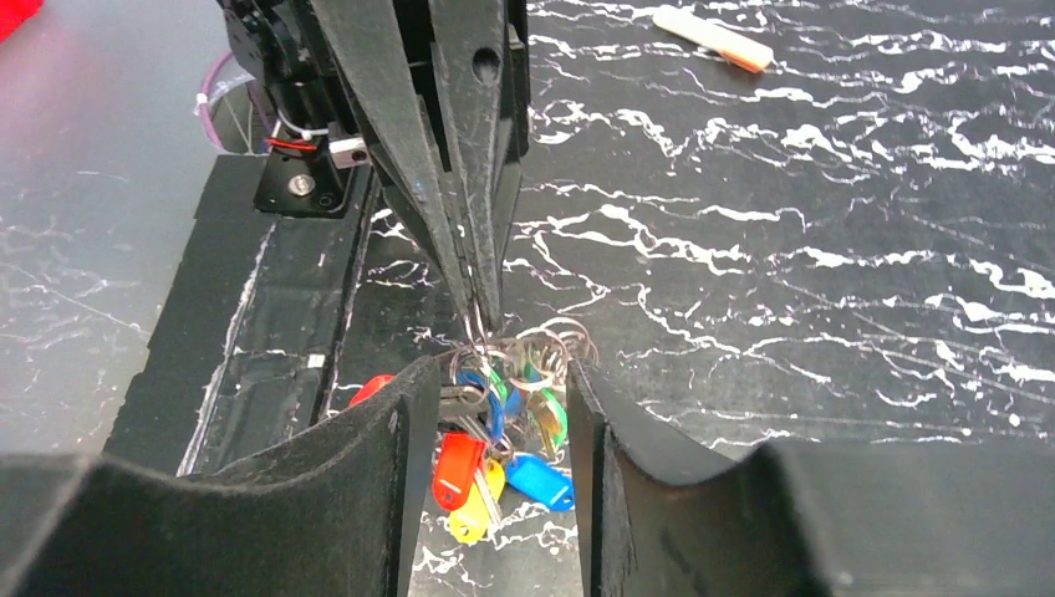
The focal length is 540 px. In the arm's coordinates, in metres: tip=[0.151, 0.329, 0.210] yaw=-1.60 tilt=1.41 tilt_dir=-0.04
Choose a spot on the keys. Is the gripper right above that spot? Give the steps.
Keys: at (458, 463)
Going straight down, the gripper lands at: (501, 498)
Offset right in the image ≈ -0.020 m
Offset up in the image ≈ 0.007 m
Image right, in the arm's axes = (cos(yaw), sin(yaw)) = (cos(-1.60), sin(-1.60)) = (-0.029, -1.000)
Image up, in the arm's axes = (-sin(yaw), cos(yaw)) = (1.000, -0.029)
Move = offset right × image right + offset up × image up = -0.020 × (-0.029, -1.000) + 0.007 × (1.000, -0.029) = (0.008, 0.020) m
New position = tip + move = (0.151, 0.329) + (0.008, 0.020) = (0.159, 0.349) m
Distance to move = √(0.008² + 0.020²) = 0.022 m
Lined up (within 0.02 m)? 0.022 ≥ 0.02, so no
